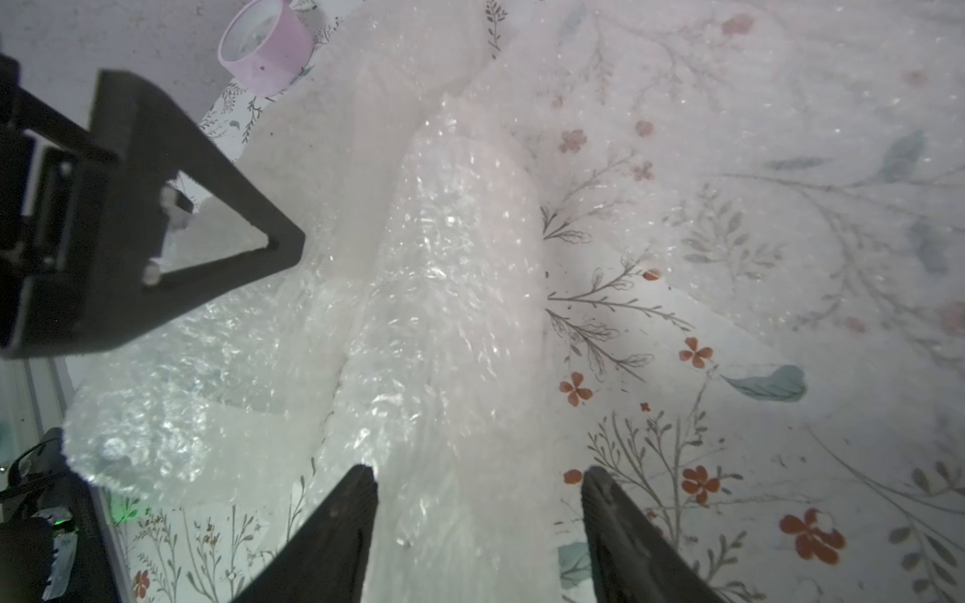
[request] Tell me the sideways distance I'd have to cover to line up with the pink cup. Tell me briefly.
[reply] Around 19.5 cm left.
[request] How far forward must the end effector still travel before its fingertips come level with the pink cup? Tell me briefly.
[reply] Still 30.3 cm.
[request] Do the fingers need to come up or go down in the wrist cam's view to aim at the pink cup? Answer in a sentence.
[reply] It's up.
